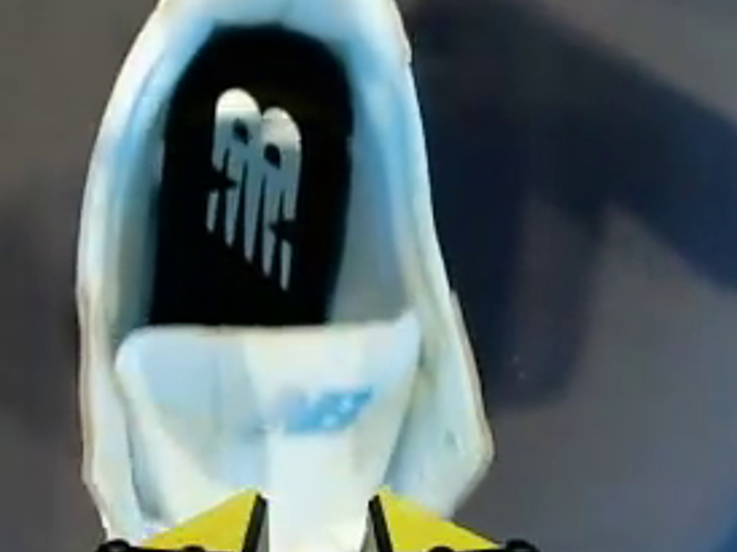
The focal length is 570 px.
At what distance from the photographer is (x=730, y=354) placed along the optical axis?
0.299 metres

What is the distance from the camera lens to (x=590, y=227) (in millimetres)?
257

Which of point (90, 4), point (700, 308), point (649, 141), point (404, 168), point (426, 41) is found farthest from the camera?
point (700, 308)

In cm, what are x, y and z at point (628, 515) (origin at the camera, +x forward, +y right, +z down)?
(28.6, 15.4, 13.8)

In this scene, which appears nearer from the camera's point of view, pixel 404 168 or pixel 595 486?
pixel 404 168

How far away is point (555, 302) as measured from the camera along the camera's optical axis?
0.255 m

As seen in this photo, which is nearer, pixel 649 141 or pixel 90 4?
pixel 90 4

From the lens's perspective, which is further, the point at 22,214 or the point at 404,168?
the point at 22,214

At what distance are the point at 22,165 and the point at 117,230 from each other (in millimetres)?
100

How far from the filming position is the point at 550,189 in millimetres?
249

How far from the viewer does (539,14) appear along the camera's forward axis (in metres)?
0.241

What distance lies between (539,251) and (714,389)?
6.45 inches

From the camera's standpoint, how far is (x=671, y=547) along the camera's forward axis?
0.303 metres

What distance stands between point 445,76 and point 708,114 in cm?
17.3

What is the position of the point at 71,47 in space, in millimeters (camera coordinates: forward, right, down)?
(186, -114, -90)

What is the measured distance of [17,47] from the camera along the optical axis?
0.179 meters

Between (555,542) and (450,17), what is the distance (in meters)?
0.267

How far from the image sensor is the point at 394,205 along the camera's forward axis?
0.142 meters

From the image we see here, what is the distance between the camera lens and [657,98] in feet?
0.869

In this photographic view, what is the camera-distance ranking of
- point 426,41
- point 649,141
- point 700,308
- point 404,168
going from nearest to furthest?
point 404,168 → point 426,41 → point 649,141 → point 700,308

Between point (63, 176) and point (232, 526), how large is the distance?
157mm

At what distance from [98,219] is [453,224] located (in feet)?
0.498

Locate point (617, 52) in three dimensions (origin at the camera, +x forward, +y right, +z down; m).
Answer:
(0.255, 0.129, -0.114)
